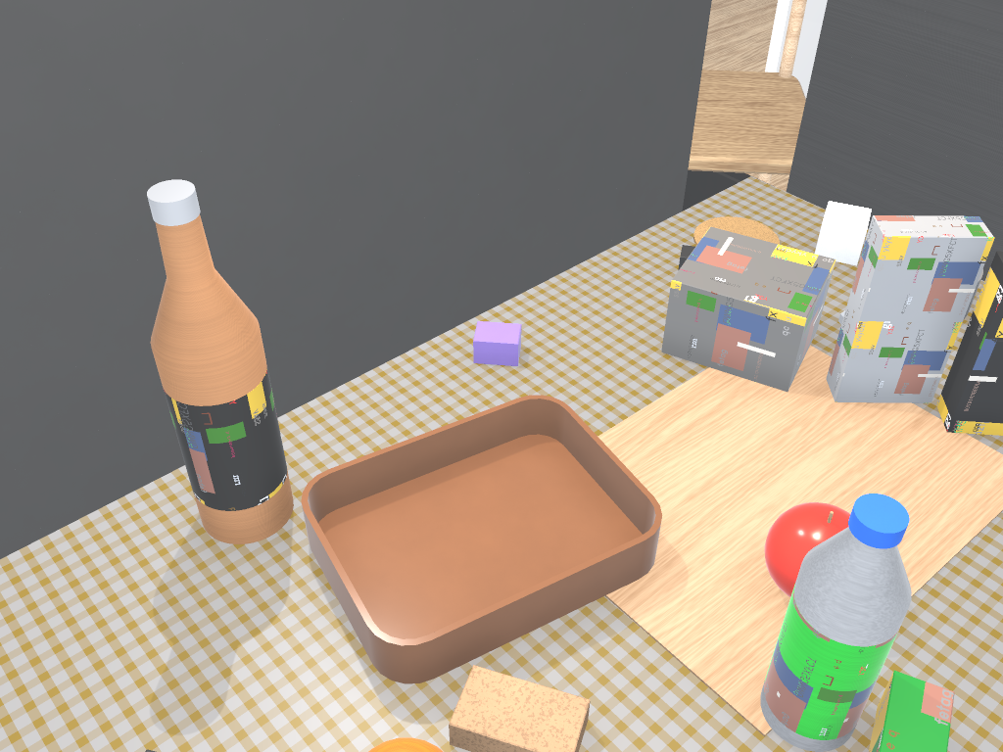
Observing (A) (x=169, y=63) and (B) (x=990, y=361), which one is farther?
(B) (x=990, y=361)

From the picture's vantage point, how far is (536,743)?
2.048 ft

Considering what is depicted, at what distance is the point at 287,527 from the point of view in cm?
79.9

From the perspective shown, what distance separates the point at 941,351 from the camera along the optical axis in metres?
0.877

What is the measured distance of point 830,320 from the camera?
3.354 feet

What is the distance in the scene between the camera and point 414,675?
26.72 inches

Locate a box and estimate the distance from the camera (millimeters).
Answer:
(907, 306), 846 millimeters

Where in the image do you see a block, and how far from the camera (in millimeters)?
[843, 232], 1085 millimeters

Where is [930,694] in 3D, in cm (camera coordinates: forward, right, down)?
(63.1, 27.9, 20.8)

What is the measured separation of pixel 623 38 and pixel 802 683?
78.9 cm

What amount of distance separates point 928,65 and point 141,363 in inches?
37.06

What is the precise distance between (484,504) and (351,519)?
0.111 metres

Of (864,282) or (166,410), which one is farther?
(166,410)

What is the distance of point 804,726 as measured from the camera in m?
0.633

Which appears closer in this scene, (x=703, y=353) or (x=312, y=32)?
(x=312, y=32)

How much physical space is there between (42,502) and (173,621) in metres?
0.265

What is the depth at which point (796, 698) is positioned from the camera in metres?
0.623

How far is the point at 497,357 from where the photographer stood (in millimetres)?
956

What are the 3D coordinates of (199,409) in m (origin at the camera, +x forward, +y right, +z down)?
(0.691, -0.216, 0.024)
